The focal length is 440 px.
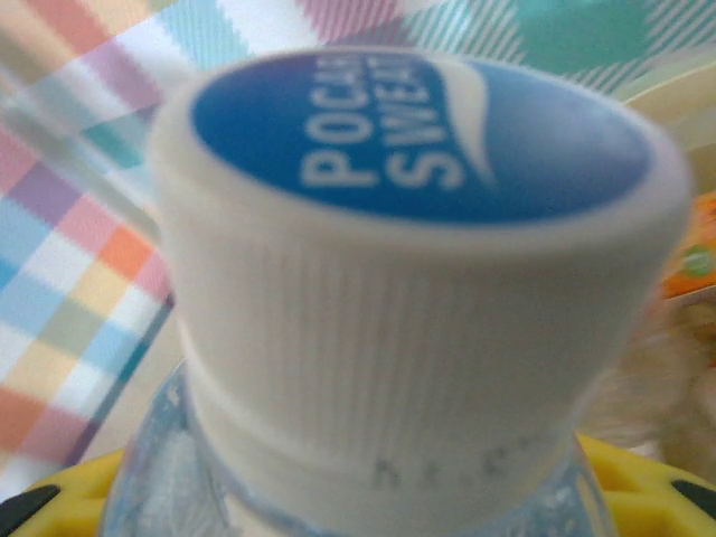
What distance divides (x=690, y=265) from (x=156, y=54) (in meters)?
0.556

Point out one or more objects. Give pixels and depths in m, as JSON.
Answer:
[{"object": "orange-labelled bottle", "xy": [688, 258], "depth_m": 0.220}]

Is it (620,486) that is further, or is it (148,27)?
(148,27)

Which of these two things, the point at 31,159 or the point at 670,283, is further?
the point at 31,159

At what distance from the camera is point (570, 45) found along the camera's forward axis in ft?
1.127

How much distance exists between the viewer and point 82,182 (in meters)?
0.808

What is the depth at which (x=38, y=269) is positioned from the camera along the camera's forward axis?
0.760 m

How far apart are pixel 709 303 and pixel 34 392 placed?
93.2 cm

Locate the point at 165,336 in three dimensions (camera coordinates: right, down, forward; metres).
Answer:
(-0.368, 0.130, 0.859)

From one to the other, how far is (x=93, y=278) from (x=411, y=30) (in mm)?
748

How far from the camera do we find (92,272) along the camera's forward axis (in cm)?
83.5

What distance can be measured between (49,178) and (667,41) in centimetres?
89.0

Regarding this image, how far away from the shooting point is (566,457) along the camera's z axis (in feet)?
0.226

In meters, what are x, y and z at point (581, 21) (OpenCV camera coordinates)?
(0.172, -0.187, 0.327)

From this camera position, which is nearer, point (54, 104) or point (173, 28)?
point (173, 28)

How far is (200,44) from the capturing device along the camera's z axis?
47.5 cm

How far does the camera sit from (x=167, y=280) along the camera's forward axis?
0.965m

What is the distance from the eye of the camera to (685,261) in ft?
0.724
